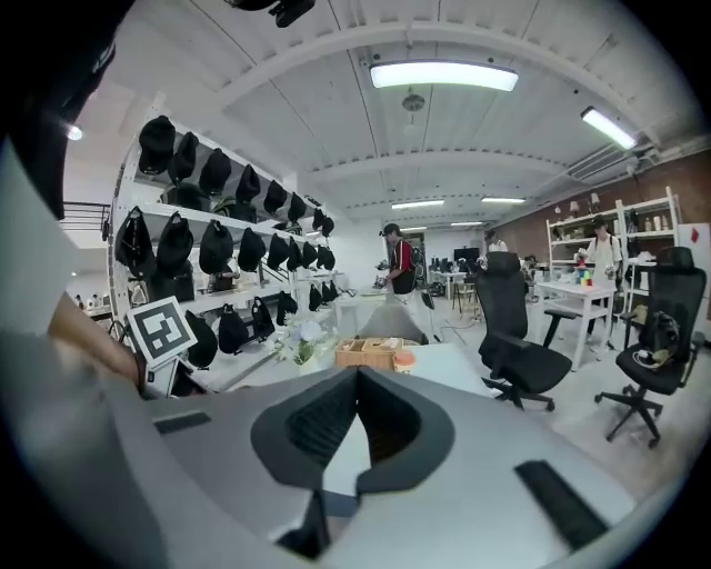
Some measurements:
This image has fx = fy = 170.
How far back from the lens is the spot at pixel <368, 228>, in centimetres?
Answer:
Its depth is about 538 cm.
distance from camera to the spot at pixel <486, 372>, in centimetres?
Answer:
138 cm from the camera.
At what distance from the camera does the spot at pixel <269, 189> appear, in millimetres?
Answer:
Its depth is about 1044 mm.
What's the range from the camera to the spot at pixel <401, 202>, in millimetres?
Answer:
3671 mm, roughly.
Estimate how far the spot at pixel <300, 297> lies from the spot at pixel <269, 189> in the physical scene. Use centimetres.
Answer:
roughly 152 cm
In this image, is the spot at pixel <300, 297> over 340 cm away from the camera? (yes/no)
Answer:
No.
